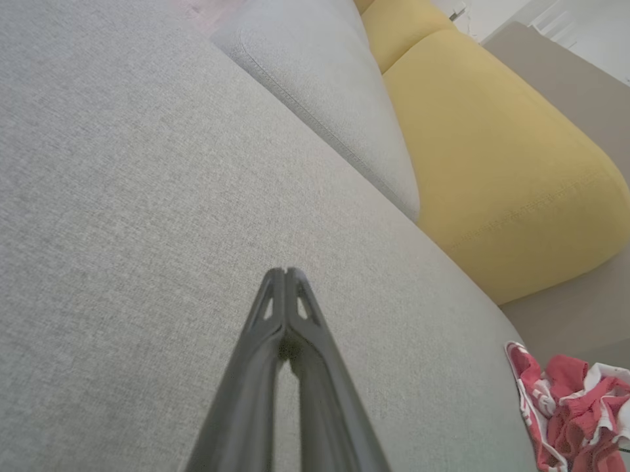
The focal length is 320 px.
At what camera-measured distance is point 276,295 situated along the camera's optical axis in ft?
0.287

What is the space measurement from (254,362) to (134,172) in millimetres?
157

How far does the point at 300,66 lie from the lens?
0.593 m

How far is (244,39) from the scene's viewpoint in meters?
0.538

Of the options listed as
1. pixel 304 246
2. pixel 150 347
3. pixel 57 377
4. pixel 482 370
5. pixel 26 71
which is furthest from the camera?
pixel 482 370

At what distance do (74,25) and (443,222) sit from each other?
74.5cm

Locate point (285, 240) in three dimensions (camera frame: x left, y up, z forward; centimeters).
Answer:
(2.3, -0.3, 24.3)

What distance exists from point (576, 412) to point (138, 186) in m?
0.546

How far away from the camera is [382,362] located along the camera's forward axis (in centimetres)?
25.4

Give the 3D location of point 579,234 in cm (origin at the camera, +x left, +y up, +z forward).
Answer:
(-53.3, 0.3, 68.4)

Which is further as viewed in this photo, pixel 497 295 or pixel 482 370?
pixel 497 295

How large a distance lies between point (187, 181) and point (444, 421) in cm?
28.8

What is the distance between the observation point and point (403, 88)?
1298 mm

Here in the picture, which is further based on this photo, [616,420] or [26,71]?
[616,420]

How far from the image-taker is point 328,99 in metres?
0.614

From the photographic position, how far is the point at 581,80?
44.11 inches

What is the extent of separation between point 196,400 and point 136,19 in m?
0.312

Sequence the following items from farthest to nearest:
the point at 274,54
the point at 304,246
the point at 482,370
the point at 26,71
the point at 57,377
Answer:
the point at 274,54 → the point at 482,370 → the point at 304,246 → the point at 26,71 → the point at 57,377

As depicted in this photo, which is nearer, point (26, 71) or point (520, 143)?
point (26, 71)

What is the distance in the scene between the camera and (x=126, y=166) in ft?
0.575

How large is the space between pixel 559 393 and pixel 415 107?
963 mm

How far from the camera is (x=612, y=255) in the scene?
746 mm

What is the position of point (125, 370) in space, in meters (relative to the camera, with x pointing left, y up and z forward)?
(0.083, -0.059, 0.129)
